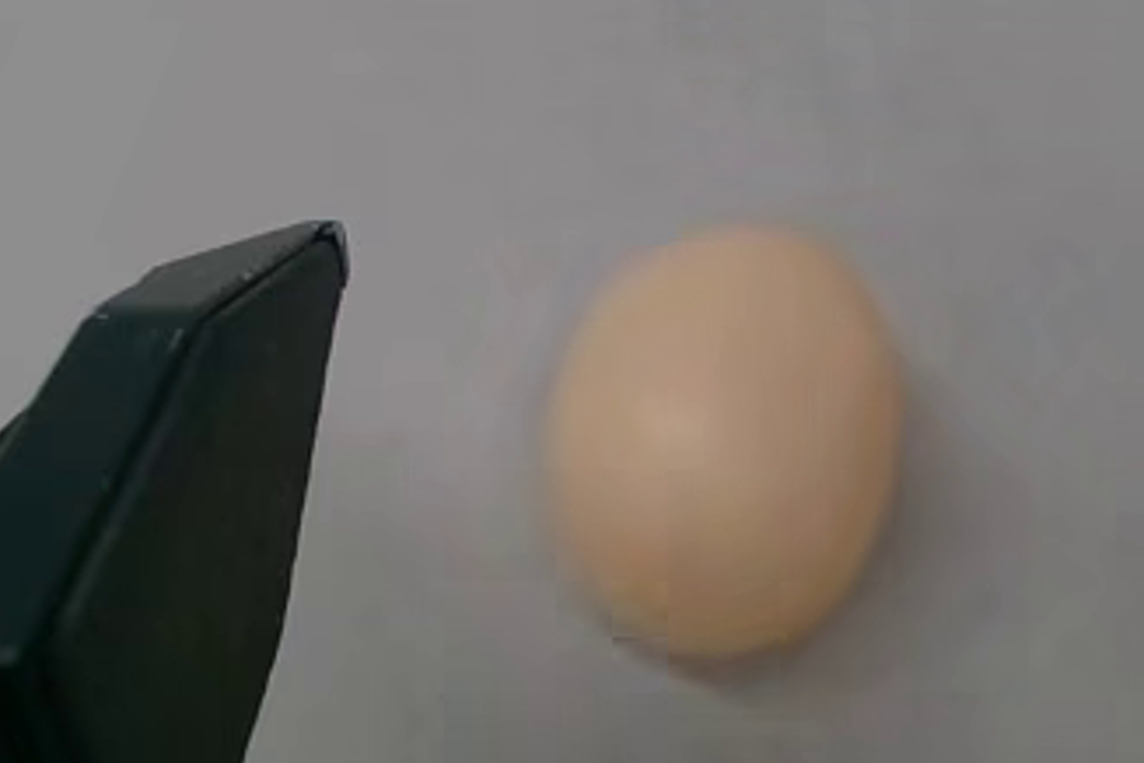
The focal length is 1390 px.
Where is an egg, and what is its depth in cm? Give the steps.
Pixel: (725, 397)
Edge pixels: (724, 229), (724, 656)
Apparent size = 656 - 229 = 427 px
True size ~ 4.6 cm
Distance from the camera = focal length * true size / apparent size = 1390 * 4.6 / 427 = 15.0 cm
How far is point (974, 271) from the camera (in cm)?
18.4
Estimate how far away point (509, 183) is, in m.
0.193
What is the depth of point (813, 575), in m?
0.136
